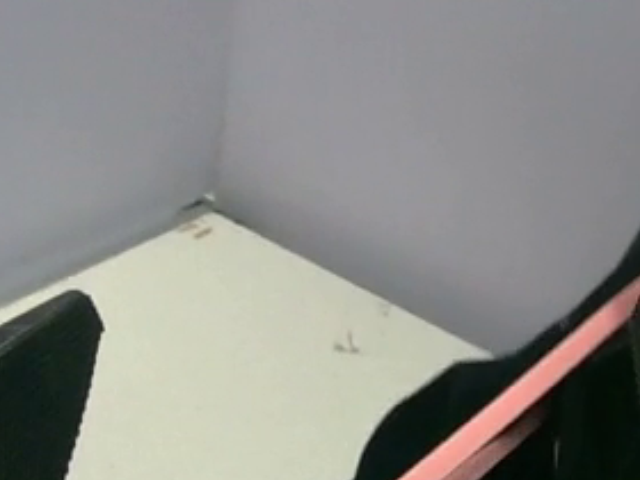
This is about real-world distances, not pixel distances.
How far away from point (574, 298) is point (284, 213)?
0.358m

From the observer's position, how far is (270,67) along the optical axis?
3.265 ft

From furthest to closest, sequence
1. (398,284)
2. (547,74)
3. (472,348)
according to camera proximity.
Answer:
(398,284) > (472,348) > (547,74)

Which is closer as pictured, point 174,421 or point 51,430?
point 51,430

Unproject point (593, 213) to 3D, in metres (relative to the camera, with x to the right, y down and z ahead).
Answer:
(0.258, -0.025, 0.822)

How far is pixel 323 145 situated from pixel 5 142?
329 millimetres

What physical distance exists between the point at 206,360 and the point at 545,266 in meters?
0.337

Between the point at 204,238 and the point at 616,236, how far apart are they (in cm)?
44.2

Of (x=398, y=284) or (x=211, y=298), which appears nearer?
(x=211, y=298)

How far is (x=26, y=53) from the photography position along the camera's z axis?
0.798m

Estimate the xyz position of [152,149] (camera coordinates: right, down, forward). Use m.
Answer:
(-0.180, -0.099, 0.984)

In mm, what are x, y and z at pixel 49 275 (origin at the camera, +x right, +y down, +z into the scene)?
(-266, 34, 910)

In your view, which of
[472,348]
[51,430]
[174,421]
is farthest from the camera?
[472,348]

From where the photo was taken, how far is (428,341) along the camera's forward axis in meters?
0.889

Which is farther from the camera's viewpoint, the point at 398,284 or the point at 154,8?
the point at 398,284

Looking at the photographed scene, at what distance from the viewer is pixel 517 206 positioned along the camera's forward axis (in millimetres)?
866

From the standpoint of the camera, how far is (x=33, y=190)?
87.1cm

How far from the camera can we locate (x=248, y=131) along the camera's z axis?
3.428 feet

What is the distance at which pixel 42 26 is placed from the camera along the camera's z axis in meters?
0.800

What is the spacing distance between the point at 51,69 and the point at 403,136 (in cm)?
34.5

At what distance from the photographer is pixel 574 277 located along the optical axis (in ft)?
2.801

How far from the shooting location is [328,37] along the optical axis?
3.070 ft

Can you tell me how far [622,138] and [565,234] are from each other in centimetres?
11.3
